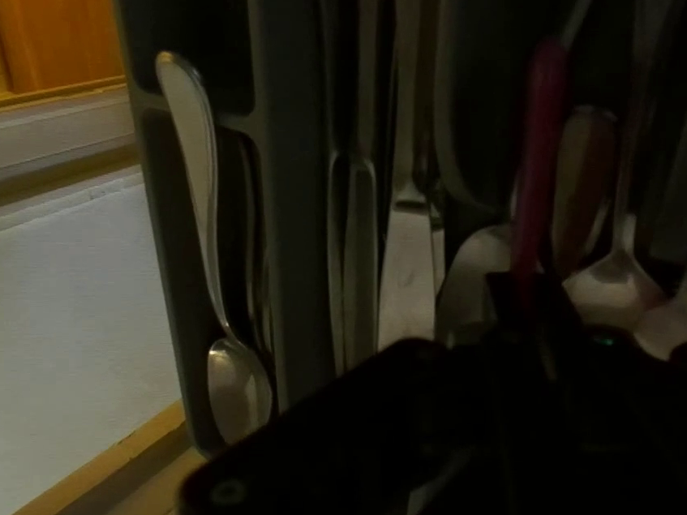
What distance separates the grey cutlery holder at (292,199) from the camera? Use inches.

8.4

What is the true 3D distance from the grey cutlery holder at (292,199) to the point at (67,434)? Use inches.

72.1

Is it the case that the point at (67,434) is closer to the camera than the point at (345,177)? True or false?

False

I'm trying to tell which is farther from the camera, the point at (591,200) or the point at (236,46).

point at (236,46)

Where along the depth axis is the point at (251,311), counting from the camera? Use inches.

10.7

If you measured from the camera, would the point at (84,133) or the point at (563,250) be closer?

point at (563,250)

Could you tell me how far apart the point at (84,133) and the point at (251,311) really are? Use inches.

58.9

